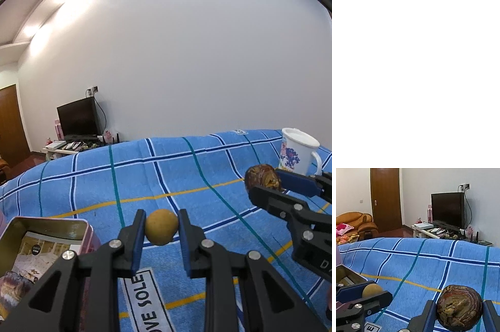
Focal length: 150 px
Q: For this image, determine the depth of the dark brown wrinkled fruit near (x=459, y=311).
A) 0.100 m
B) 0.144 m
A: A
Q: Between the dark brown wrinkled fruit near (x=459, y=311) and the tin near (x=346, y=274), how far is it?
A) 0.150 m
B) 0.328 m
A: B
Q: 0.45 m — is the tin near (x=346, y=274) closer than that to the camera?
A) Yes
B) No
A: A
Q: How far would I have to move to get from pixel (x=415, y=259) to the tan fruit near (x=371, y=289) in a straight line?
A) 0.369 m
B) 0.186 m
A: B
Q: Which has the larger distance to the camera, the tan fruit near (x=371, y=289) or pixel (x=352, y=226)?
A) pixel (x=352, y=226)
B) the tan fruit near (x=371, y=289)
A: A
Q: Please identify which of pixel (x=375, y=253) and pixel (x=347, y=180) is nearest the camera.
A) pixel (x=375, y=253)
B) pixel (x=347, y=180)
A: A
